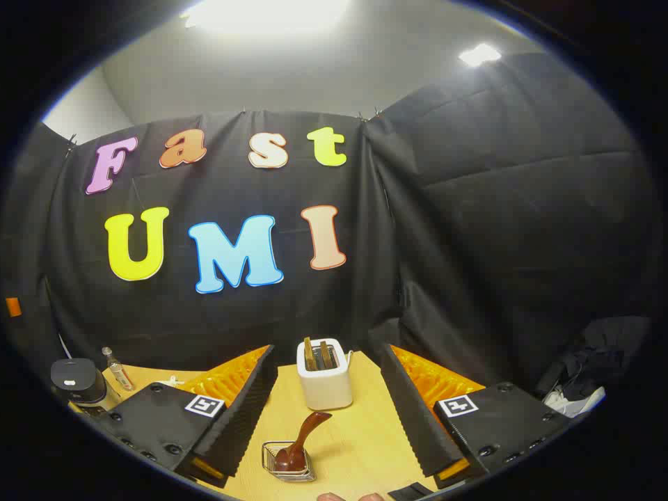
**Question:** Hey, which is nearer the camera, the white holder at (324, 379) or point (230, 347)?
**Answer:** The white holder at (324, 379).

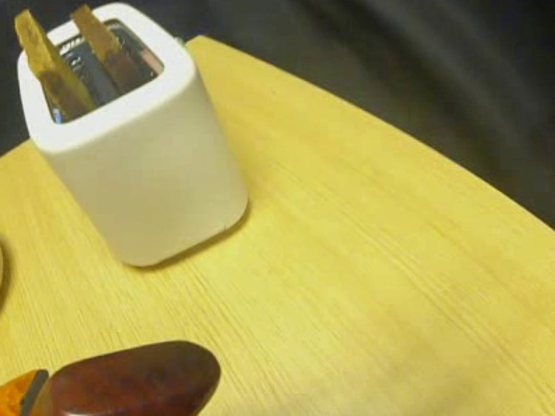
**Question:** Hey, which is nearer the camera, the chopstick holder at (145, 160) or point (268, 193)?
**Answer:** The chopstick holder at (145, 160).

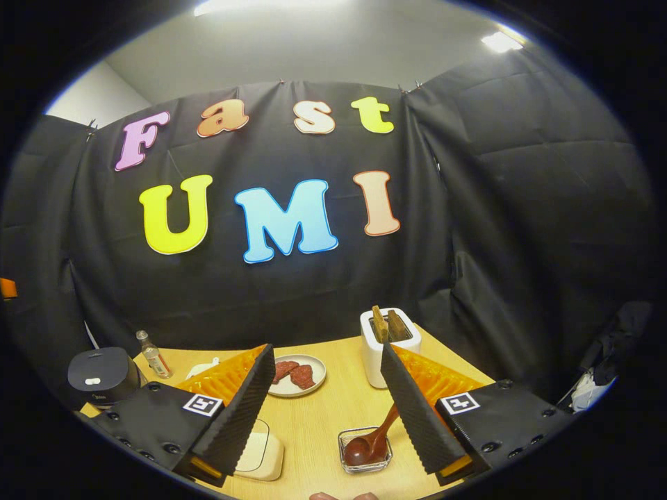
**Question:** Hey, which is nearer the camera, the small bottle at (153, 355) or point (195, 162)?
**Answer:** The small bottle at (153, 355).

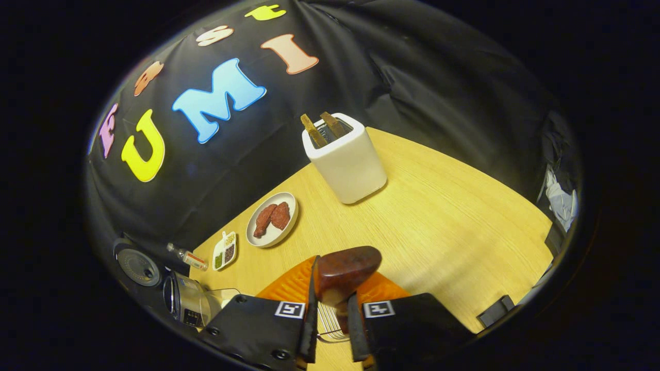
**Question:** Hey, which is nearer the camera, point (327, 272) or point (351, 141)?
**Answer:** Point (327, 272).

